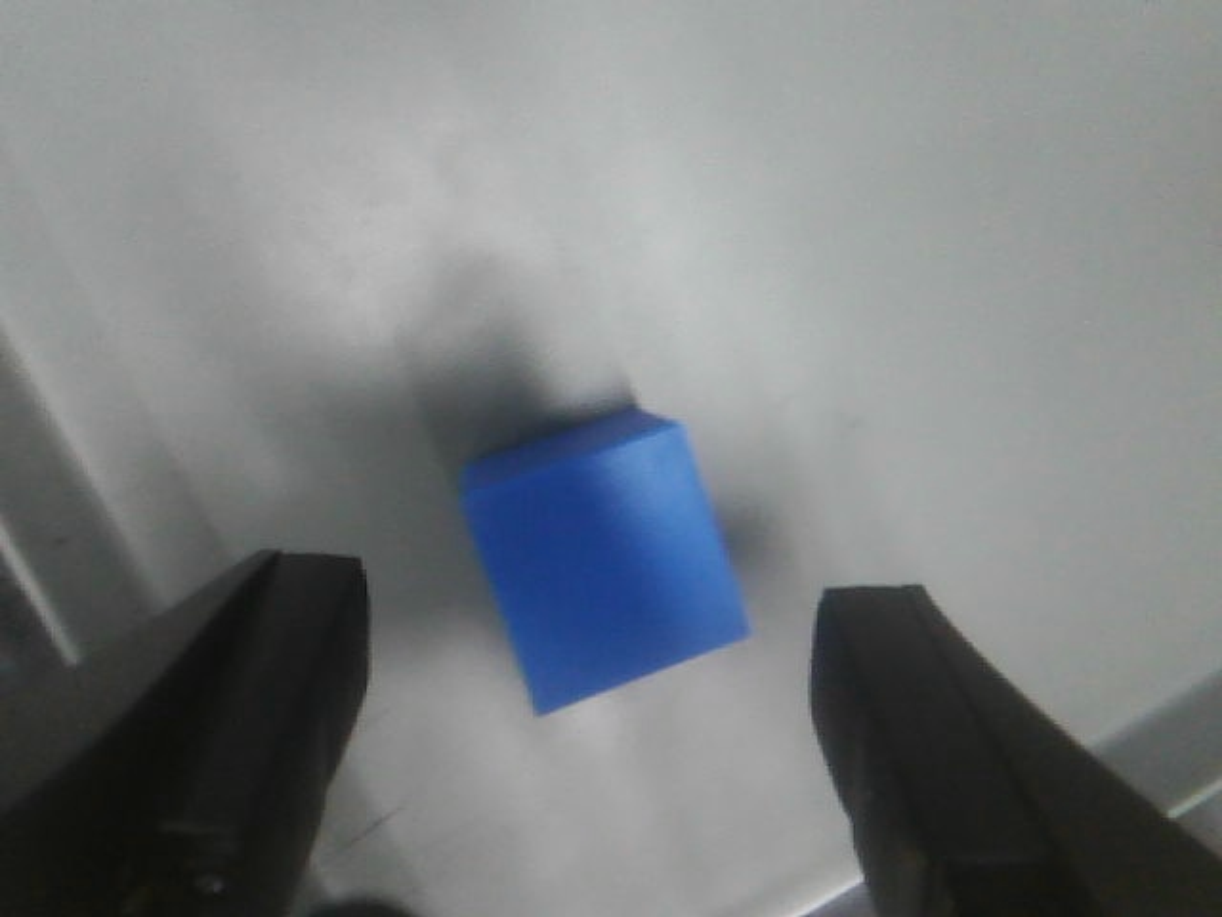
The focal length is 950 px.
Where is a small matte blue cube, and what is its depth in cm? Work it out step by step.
Pixel: (592, 524)
Edge pixels: (495, 592), (710, 514)
Size in pixels = sqrt((710 - 495)^2 + (592 - 514)^2) = 229 px
True size ≈ 3.5 cm
Depth = focal length * true size / size in pixels = 950 * 3.5 / 229 = 14.5 cm
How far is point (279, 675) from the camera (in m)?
0.095
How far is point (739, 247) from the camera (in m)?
0.178
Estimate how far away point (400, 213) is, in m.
0.166
